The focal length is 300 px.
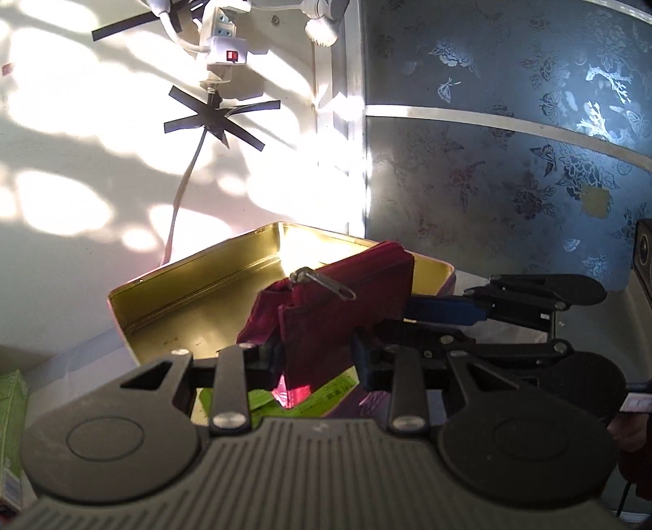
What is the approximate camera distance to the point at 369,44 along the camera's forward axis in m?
0.502

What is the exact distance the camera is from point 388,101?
1.762 ft

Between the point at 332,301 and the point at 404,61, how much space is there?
0.554 metres

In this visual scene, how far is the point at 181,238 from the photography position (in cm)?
44.4

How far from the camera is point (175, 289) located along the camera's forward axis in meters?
0.396

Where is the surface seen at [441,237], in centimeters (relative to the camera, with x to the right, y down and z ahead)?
(25.1, -5.3, 58.7)

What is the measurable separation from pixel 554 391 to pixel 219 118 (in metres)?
0.507

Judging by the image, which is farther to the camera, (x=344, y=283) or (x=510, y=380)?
(x=344, y=283)

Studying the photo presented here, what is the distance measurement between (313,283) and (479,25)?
21.96 inches

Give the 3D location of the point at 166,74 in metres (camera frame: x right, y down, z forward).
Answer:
(-0.219, -0.271, 0.336)

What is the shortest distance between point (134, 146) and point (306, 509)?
44.2 cm

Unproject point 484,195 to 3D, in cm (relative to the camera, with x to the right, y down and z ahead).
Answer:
(30.6, -12.5, 49.4)

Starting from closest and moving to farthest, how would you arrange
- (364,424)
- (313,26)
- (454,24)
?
(364,424)
(313,26)
(454,24)

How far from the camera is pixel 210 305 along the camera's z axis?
406 millimetres

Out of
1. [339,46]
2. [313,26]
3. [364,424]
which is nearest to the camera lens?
[364,424]

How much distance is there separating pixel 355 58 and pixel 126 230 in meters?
0.536

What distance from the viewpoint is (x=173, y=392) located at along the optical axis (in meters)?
0.069

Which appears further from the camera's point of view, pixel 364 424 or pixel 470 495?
pixel 364 424

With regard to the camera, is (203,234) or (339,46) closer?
(203,234)

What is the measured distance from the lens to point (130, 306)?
34.4 cm

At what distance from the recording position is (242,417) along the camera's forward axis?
6.3cm

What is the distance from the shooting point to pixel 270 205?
57.3cm

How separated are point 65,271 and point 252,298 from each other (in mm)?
274
